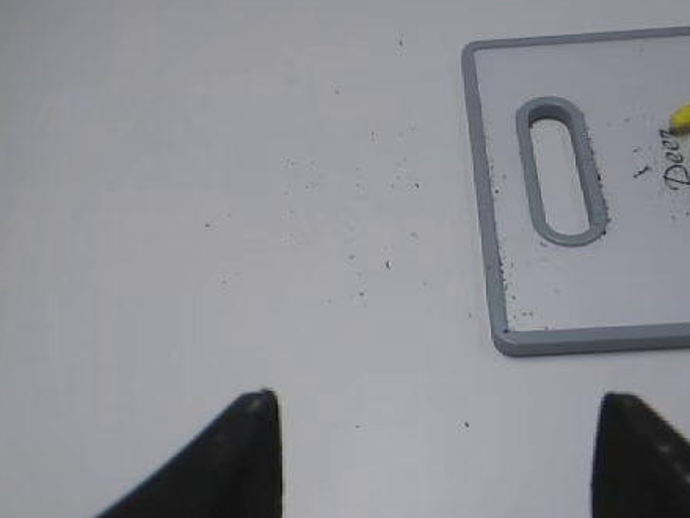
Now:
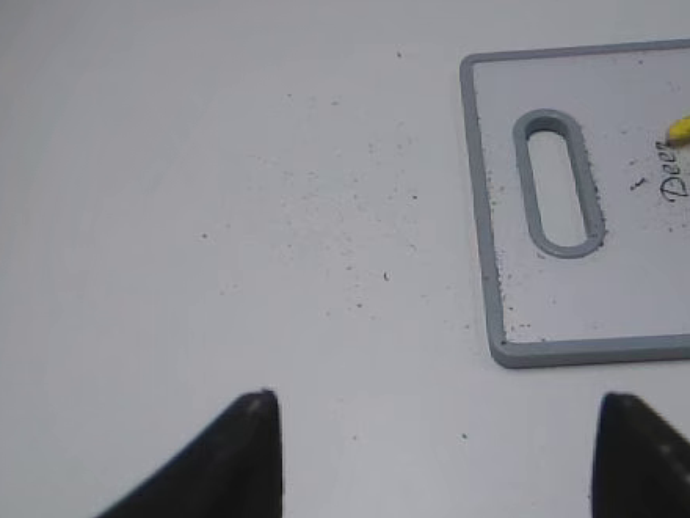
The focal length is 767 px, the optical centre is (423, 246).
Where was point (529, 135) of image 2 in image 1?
[531, 123]
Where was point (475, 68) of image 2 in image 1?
[477, 55]
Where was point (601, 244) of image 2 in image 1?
[603, 232]
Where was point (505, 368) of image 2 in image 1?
[508, 356]
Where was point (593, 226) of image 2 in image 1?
[596, 215]
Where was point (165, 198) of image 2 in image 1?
[166, 187]
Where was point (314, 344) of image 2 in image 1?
[316, 333]
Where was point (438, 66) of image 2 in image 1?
[439, 54]
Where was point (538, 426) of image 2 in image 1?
[541, 414]
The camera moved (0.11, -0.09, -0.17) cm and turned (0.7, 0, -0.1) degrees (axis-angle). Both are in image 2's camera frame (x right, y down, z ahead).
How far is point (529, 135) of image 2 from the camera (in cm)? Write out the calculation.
Same point in image 1: (531, 123)
Lens distortion: small
With the camera's turn undone = (531, 123) rotated by (-0.7, 0, 0.1) degrees = (531, 133)
Parallax in x = 531 - 529 = 2 px, too small to triangulate
Estimated depth ≈ 46.3 cm
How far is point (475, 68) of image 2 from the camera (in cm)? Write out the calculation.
Same point in image 1: (477, 55)
Lens distortion: small
With the camera's turn undone = (477, 55) rotated by (-0.7, 0, 0.1) degrees = (477, 65)
Parallax in y = 65 - 68 = -3 px, too small to triangulate
Estimated depth ≈ 49.9 cm
